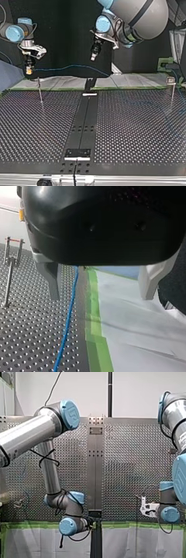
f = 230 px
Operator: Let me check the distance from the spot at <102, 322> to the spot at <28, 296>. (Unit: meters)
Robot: Roughly 0.205 meters.
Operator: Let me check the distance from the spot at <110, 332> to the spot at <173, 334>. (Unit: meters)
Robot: Roughly 0.212 meters.
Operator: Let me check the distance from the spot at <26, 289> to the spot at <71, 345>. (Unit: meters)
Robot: Roughly 0.232 meters.
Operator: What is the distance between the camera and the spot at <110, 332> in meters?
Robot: Estimated at 0.585 meters.
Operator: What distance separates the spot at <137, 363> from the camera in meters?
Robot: Maybe 0.514 meters.
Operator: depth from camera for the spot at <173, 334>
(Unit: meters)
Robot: Looks like 0.683 meters.
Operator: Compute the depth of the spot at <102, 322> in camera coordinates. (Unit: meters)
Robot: Around 0.613 meters.
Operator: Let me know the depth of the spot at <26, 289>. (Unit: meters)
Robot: The camera is 0.643 meters from the spot at <26, 289>.
